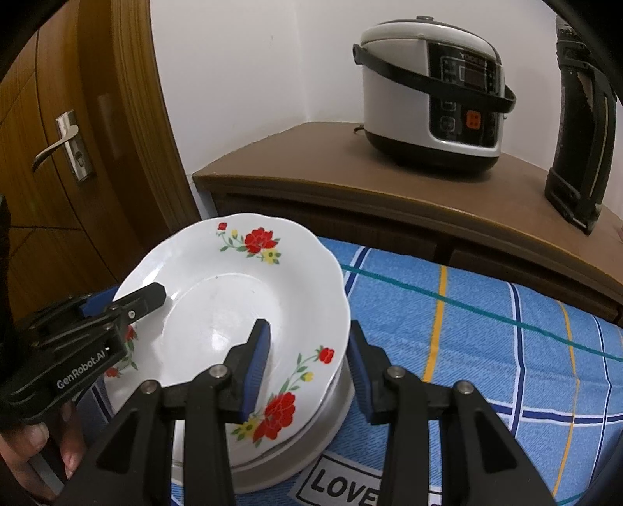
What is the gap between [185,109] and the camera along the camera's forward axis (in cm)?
27.4

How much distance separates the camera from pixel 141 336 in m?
0.137

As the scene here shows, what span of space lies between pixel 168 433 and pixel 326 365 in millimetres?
74

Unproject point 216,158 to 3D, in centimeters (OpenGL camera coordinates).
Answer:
(-15.5, 18.9, -37.2)

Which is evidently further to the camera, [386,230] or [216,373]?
[386,230]

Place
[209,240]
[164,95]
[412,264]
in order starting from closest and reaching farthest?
[209,240], [412,264], [164,95]

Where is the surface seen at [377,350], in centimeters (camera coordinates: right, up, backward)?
(3.2, -3.6, -9.4)

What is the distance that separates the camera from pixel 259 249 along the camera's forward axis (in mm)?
171

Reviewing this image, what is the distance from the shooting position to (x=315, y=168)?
0.283 m

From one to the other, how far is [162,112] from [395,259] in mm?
354

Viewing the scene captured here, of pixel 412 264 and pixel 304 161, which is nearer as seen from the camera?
pixel 412 264

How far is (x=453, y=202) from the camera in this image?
7.75 inches

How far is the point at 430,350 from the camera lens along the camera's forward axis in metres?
0.140

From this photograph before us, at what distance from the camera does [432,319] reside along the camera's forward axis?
15.7 centimetres

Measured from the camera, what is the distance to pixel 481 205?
0.191m

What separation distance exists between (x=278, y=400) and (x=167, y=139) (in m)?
0.349

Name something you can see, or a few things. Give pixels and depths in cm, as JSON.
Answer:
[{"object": "plain white dish", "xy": [335, 409], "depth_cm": 10.6}, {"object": "checked cloth", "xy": [487, 350], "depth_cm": 12.8}]

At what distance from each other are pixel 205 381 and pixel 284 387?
4.9 centimetres
